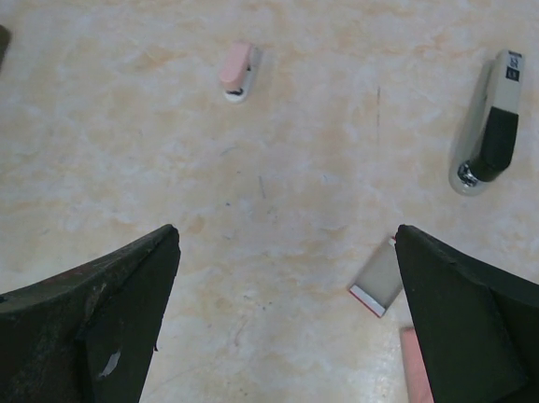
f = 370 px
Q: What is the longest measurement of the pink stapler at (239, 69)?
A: 0.06 m.
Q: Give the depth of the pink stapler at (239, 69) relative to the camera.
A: 0.37 m.
